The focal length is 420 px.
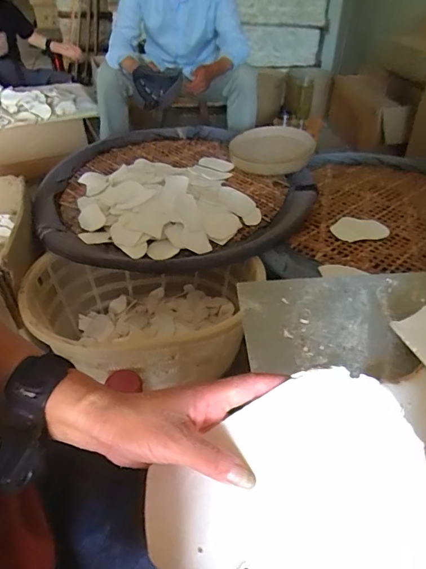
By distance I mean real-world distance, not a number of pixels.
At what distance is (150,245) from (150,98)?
2.866 feet

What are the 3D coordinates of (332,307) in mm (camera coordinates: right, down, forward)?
(160, 31, 561)

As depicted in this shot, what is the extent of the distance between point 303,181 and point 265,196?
147mm

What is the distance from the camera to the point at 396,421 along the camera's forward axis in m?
0.280

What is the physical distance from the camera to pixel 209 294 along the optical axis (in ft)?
4.275

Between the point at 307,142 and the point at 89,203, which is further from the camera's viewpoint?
the point at 307,142

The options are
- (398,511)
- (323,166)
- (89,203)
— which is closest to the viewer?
(398,511)

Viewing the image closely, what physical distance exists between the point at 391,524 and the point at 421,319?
29.3cm

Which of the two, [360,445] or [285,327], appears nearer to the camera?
[360,445]

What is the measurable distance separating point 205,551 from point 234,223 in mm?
1013

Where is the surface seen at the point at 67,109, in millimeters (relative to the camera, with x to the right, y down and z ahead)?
(-754, -902, 2164)

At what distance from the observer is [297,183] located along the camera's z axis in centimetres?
138.4

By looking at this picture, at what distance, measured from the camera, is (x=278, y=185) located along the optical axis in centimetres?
140.6

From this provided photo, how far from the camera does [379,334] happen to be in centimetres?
51.9

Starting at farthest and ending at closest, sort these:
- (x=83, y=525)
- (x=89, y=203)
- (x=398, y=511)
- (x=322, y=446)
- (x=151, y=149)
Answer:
1. (x=151, y=149)
2. (x=89, y=203)
3. (x=83, y=525)
4. (x=322, y=446)
5. (x=398, y=511)

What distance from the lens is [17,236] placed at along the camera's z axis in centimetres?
129.5

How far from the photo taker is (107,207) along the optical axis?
1.235m

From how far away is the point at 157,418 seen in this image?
0.940 ft

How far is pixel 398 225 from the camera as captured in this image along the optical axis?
1.215m

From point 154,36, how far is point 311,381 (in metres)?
2.319

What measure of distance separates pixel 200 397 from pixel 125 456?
6.7cm

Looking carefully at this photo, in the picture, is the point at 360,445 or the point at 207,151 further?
the point at 207,151

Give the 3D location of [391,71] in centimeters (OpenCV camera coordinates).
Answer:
(105.9, -126.3, 248.3)
